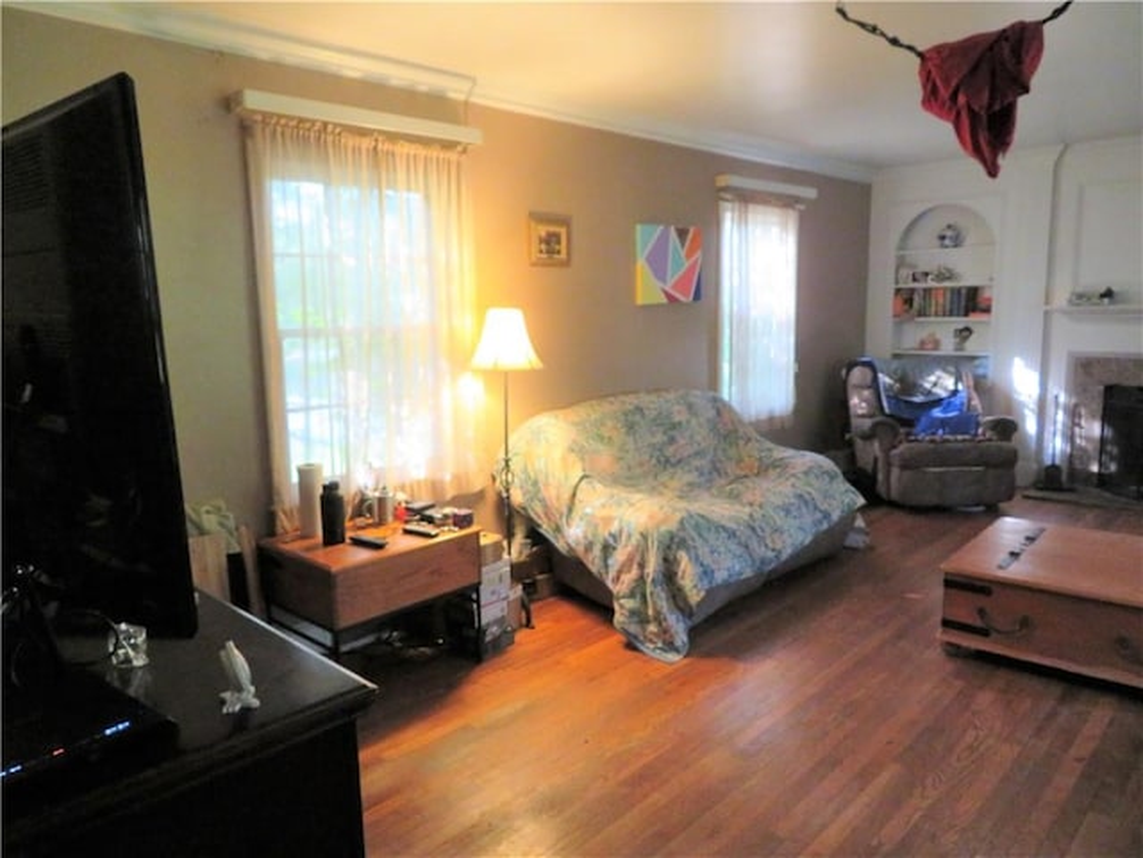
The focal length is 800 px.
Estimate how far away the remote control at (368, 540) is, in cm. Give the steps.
Edge pixels: (348, 539), (388, 544)
Real size across the line of sight ≈ 14.6 cm
Size in pixels = √((388 − 348)² + (544 − 539)²) = 40 px
Distance from the camera = focal length × real size / size in pixels = 800 × 14.6 / 40 = 292.0 cm
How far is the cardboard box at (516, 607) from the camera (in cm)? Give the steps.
Edge pixels: (513, 584), (517, 629)
Real size across the line of sight ≈ 19.6 cm
Size in pixels = √((517 − 513)² + (629 − 584)²) = 45 px
Distance from the camera = focal length × real size / size in pixels = 800 × 19.6 / 45 = 348.4 cm
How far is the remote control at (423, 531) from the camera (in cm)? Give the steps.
Edge pixels: (401, 527), (440, 533)
Real size across the line of sight ≈ 14.9 cm
Size in pixels = √((440 − 401)² + (533 − 527)²) = 39 px
Distance from the camera = focal length × real size / size in pixels = 800 × 14.9 / 39 = 305.6 cm
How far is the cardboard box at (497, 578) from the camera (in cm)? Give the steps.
Edge pixels: (496, 561), (496, 601)
Real size across the line of sight ≈ 16.3 cm
Size in pixels = 601 − 561 = 40 px
Distance from the camera = focal length × real size / size in pixels = 800 × 16.3 / 40 = 326.0 cm
